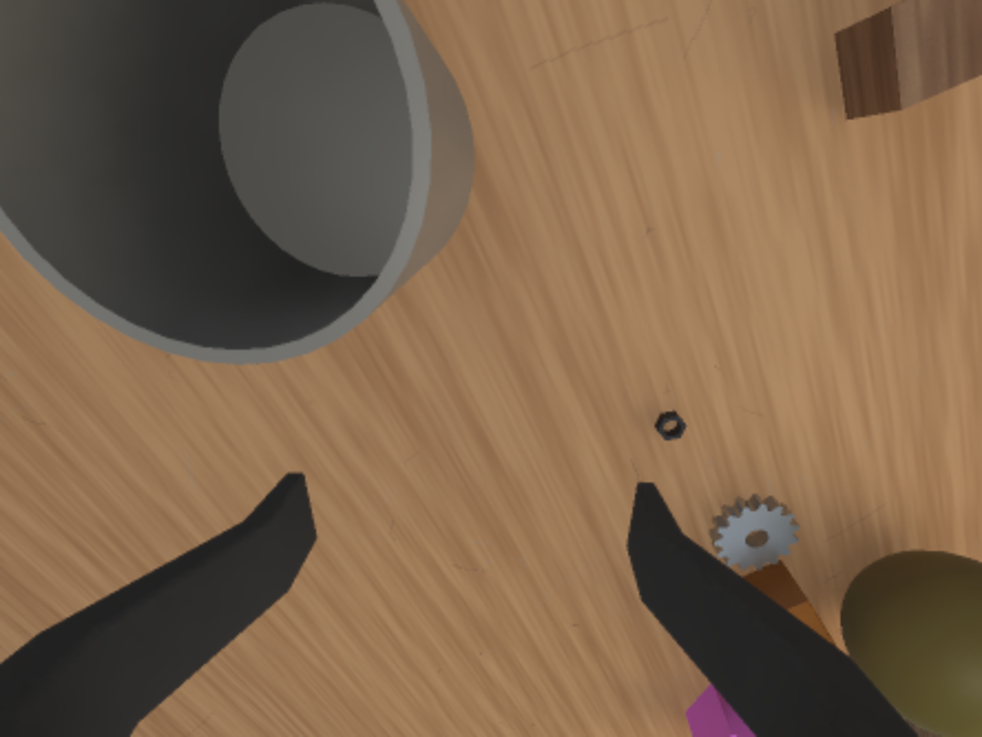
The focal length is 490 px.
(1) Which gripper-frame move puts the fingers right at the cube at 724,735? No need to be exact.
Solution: 109 mm right, 166 mm down, 40 mm forward.
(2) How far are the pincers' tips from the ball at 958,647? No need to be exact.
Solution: Approx. 173 mm.
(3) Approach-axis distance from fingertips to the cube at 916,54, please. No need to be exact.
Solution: Approx. 52 mm.
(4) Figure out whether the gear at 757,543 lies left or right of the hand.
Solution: Right.
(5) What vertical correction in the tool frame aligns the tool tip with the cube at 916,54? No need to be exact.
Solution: 101 mm up.
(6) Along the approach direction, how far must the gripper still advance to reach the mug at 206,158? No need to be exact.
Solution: Approx. 62 mm.
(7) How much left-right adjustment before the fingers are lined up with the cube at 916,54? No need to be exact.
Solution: 109 mm right.
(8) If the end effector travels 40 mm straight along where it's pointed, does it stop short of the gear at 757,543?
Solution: Yes.
